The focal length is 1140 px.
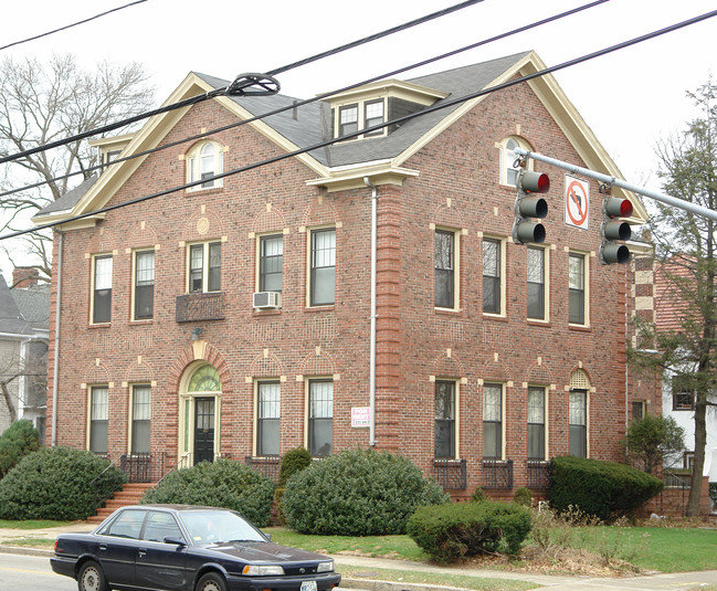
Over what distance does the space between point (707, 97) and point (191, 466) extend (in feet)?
58.3

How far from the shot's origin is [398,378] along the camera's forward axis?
89.6ft

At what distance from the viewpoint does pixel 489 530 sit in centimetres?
2028

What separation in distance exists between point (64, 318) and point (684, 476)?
2045cm

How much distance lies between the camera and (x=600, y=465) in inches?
1209

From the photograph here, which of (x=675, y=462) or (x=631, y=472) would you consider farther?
(x=675, y=462)

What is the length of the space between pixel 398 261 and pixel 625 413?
10310 mm

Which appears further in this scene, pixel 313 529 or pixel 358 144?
pixel 358 144

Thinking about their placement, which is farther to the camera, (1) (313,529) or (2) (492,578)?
(1) (313,529)

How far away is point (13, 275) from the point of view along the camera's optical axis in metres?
55.6

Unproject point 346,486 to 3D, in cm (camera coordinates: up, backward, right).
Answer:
(-419, -2500, -27)

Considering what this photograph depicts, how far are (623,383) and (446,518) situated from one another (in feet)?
49.3

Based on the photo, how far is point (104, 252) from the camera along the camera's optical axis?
111 feet

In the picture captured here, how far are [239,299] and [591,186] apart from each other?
11.1m

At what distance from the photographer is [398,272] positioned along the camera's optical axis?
2747cm

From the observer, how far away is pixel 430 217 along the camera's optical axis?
28.5 meters

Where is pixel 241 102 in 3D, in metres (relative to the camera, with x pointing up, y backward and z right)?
(5.39, -31.78, -3.26)

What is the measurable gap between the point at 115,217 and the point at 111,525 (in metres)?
18.3

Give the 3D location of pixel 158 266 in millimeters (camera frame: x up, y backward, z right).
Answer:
(815, -32372, -5674)

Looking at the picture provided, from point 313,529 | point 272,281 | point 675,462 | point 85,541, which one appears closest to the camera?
point 85,541

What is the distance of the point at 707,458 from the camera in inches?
1915

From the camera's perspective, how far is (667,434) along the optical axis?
3379cm

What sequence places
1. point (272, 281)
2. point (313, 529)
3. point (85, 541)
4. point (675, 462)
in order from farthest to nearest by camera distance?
point (675, 462)
point (272, 281)
point (313, 529)
point (85, 541)
